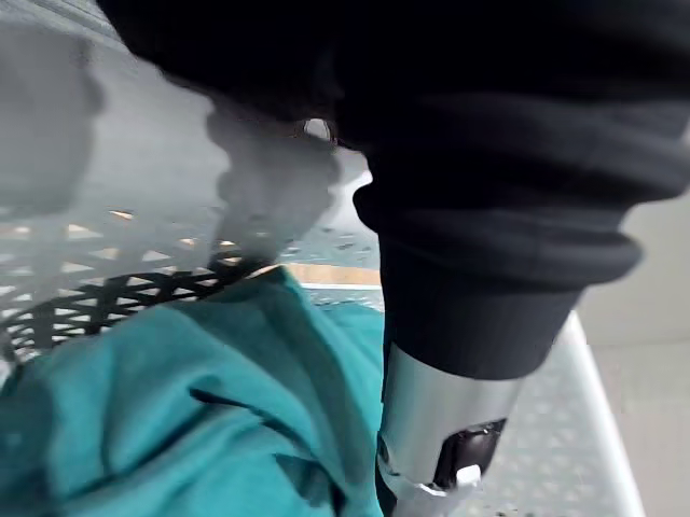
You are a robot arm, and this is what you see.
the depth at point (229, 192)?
Its depth is about 8.2 cm.

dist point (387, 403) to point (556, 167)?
About 5.6 cm apart.

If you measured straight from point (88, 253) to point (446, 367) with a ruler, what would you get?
That's roughly 7.9 cm.

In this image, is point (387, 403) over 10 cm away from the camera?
nope

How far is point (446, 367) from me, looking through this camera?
Point (446, 367) sits about 6.1 cm away.

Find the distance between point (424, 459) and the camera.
Looks like 6.5 cm.

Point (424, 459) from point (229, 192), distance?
Around 7.5 cm.

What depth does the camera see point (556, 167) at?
4.9 cm, roughly.

